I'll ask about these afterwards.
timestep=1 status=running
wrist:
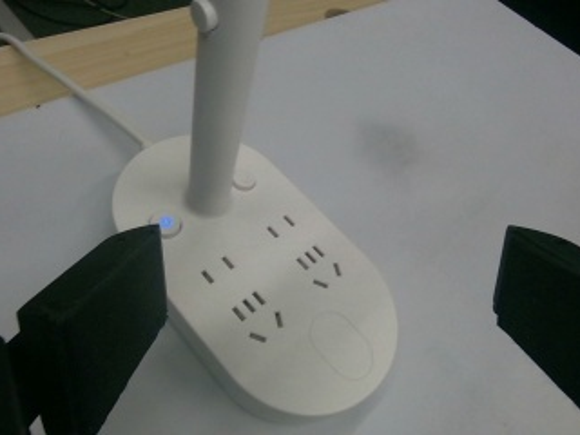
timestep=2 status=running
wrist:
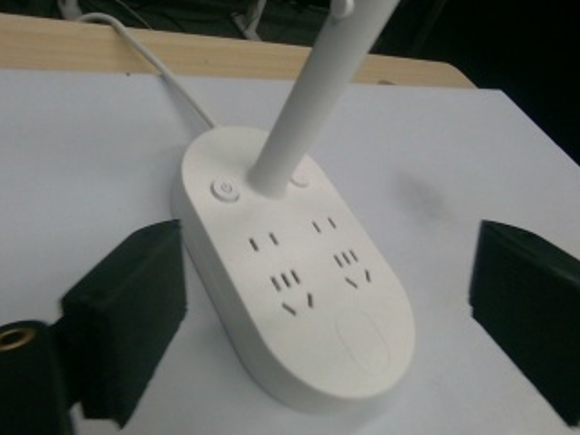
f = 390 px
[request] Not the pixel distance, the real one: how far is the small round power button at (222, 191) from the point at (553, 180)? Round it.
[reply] ~47 cm
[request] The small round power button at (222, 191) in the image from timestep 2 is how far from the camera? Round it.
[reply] ~21 cm
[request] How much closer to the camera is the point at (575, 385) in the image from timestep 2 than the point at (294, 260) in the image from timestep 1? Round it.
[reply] 14 cm
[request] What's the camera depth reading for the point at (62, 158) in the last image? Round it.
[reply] ~22 cm
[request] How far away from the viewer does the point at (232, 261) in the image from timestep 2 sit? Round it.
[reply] ~19 cm
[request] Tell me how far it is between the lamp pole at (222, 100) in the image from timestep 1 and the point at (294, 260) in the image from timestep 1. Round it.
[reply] ~9 cm
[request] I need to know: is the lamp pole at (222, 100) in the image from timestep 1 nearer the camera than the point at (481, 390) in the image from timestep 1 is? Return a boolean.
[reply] True
